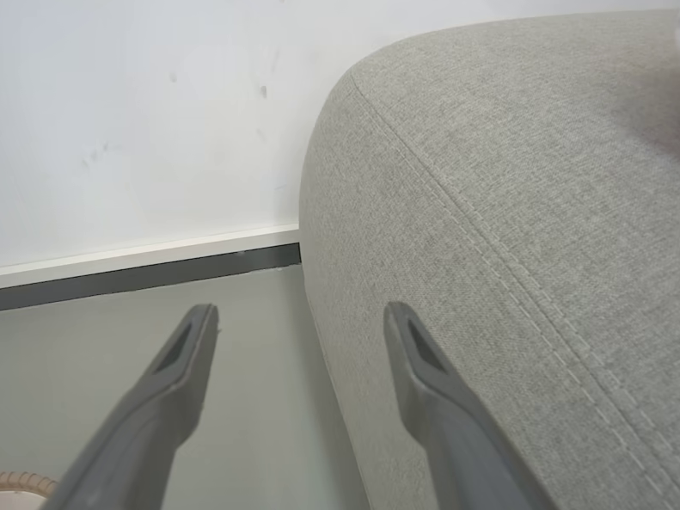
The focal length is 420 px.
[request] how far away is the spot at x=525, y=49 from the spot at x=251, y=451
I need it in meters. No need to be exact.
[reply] Estimated: 0.40 m.
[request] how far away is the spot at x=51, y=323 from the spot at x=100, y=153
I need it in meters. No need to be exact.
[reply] Estimated: 0.24 m.
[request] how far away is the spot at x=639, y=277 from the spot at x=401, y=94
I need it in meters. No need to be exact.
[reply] Estimated: 0.17 m.
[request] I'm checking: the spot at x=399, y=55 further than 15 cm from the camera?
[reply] Yep.
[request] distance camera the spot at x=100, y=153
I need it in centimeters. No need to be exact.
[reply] It's about 45 cm away.
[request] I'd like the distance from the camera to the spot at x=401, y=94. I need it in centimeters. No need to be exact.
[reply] Estimated at 25 cm.
